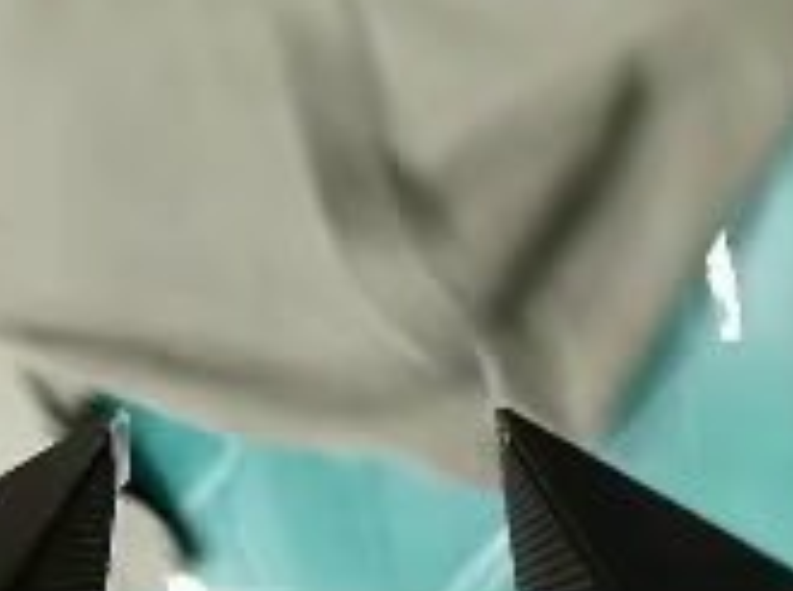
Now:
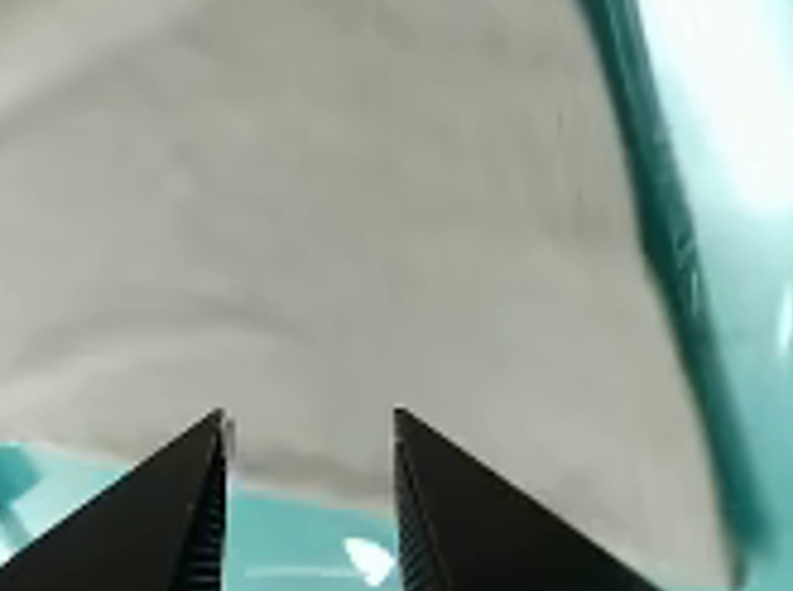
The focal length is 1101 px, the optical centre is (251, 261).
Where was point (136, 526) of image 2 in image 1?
on the gripper
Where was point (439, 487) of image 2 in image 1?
on the gripper
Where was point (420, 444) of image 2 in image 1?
on the gripper
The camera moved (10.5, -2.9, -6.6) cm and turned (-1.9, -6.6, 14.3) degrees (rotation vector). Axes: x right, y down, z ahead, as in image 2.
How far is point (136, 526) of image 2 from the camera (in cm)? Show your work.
Match in image 1: it moves with the camera, so can't triangulate
Depth by eye: about 14.8 cm
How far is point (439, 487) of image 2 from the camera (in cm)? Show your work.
Match in image 1: it moves with the camera, so can't triangulate
Depth by eye: about 16.0 cm
